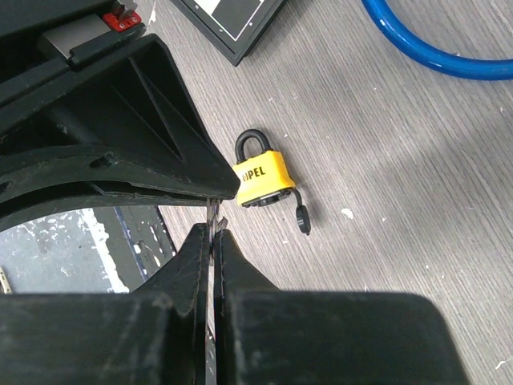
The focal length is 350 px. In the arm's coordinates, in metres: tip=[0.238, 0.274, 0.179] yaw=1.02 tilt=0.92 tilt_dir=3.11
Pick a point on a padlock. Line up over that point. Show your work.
Padlock: at (267, 184)
Where the gripper would land: (325, 194)
Offset right in the image ≈ -0.042 m
Offset up in the image ≈ 0.008 m
Image right, in the arm's axes = (cos(yaw), sin(yaw)) = (cos(1.02), sin(1.02)) = (0.523, 0.852)
Image up, in the arm's axes = (-sin(yaw), cos(yaw)) = (-0.852, 0.523)
Move = offset right × image right + offset up × image up = -0.042 × (0.523, 0.852) + 0.008 × (-0.852, 0.523) = (-0.029, -0.032) m
Target = tip + move = (0.238, 0.274) + (-0.029, -0.032) = (0.209, 0.242) m
Distance to move = √((-0.029)² + (-0.032)²) = 0.043 m
Lined up before moving (within 0.02 m)? 0.043 ≥ 0.02, so no
